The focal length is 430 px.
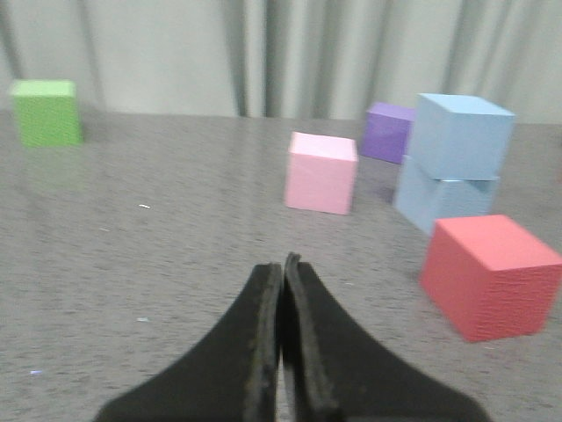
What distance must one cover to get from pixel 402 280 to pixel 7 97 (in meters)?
0.574

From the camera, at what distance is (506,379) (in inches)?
10.44

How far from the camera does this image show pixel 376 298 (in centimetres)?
31.9

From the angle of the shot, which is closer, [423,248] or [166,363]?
[166,363]

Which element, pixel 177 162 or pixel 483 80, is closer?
pixel 177 162

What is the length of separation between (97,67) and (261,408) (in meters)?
0.647

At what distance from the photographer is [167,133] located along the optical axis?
586 millimetres

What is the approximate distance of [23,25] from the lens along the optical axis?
0.551 m

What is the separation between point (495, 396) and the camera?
254 mm

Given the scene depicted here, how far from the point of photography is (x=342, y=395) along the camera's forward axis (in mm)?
60

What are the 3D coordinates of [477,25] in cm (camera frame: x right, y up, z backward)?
(31.8, 27.0, -70.6)

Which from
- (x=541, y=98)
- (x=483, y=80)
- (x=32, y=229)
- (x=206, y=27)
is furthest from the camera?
(x=541, y=98)

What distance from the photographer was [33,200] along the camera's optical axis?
1.323ft

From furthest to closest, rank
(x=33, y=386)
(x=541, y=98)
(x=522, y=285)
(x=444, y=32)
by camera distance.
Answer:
1. (x=541, y=98)
2. (x=444, y=32)
3. (x=522, y=285)
4. (x=33, y=386)

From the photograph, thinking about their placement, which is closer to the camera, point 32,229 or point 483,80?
point 32,229

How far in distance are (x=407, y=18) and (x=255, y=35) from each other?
0.250m

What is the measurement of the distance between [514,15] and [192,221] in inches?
25.06

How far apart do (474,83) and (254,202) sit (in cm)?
51.6

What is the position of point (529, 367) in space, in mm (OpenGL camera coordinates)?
(157, -112, -275)

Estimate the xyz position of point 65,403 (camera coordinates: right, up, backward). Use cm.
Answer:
(-11.3, -11.1, -22.7)

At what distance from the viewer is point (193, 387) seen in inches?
2.44

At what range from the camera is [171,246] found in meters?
0.357

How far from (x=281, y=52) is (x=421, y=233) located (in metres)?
0.395
